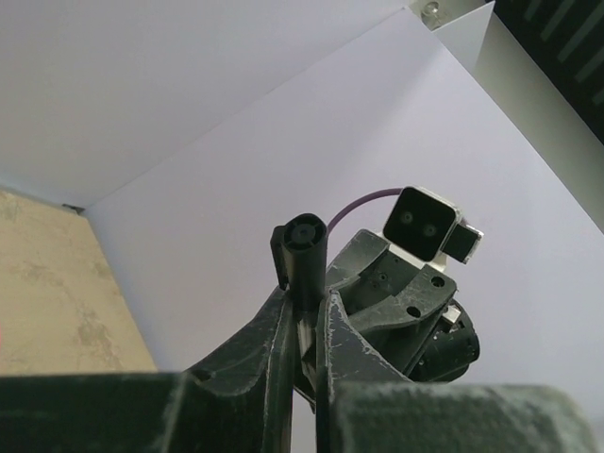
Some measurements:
From the camera, how far is the surface at (205,80)?
About 32.5 inches.
Depth estimate for the surface at (243,41), please.
About 30.8 inches.
Give the depth of the surface at (155,160) relative to the camera.
About 38.3 inches.
The surface at (264,378) and the surface at (507,212): how much farther off is the second one?
About 28.8 inches.
